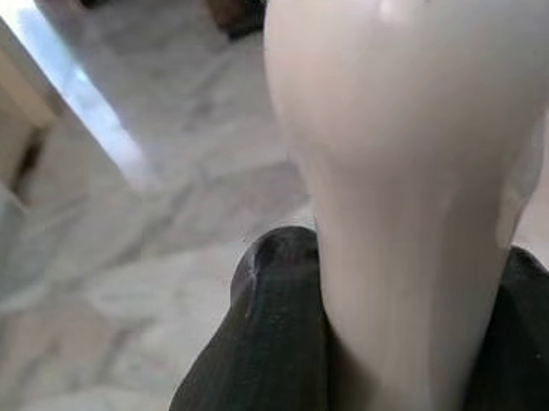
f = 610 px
Input: distance from the surface at (343,244) to the surface at (380,375) (cm)? Digits only.
Output: 2.0
Input: What's the camera's distance to the surface at (380,375) (cm)? Digits only.
Output: 7.3
Input: Depth reading at the surface at (343,244) (cm)? Digits only.
Output: 6.3
Input: The surface at (519,320) is how far from the camera (cm)? Digits only.
Output: 6.8
Input: Could you tell me how far apart the surface at (488,351) and the surface at (374,387) really are (cm)? Digits only.
Output: 1.5
Input: how far away is the surface at (488,351) from the camera in this shot
In cm, please. Digits only.
Output: 7.1
Input: How far away does the surface at (374,387) sit from the point where this was shot (cm)? Digits only.
Output: 7.4
Input: I'd like the distance from the camera to the surface at (380,402). In cm, please. Digits only.
Output: 7.6
